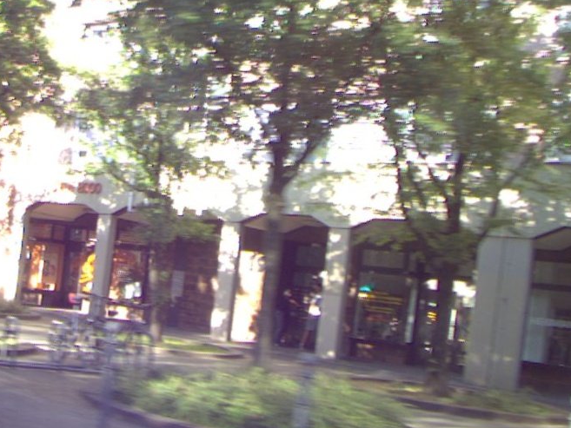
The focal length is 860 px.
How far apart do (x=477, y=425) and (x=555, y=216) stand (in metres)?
7.54

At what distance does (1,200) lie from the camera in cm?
2789

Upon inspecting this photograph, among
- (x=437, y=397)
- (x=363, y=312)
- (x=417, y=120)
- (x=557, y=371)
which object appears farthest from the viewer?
(x=363, y=312)

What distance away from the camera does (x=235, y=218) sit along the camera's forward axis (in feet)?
76.5

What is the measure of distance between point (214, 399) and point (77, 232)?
28135mm

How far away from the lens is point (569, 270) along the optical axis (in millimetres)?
25839

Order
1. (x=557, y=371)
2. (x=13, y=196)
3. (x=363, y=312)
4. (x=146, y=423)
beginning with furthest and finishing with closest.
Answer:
(x=13, y=196)
(x=363, y=312)
(x=557, y=371)
(x=146, y=423)

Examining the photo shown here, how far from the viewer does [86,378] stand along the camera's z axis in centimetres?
1148

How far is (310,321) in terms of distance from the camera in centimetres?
2470

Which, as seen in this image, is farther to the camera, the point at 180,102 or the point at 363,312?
the point at 363,312

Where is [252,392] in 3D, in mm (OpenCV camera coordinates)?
(-355, 1821, 9127)

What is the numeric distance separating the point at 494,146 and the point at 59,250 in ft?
70.2

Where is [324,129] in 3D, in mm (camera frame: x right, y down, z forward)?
(395, -926, 10384)

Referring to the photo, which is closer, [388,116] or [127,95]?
[388,116]

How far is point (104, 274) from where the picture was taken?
998 inches

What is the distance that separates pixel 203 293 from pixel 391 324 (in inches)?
233

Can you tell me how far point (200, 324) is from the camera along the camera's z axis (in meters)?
26.3

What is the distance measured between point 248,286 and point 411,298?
5033mm

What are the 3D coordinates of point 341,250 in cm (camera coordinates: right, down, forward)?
(128, 87, 2168)

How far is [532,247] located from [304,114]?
11534 millimetres

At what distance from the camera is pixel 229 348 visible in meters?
21.5

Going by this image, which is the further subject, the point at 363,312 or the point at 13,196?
the point at 13,196

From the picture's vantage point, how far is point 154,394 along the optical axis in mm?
9044
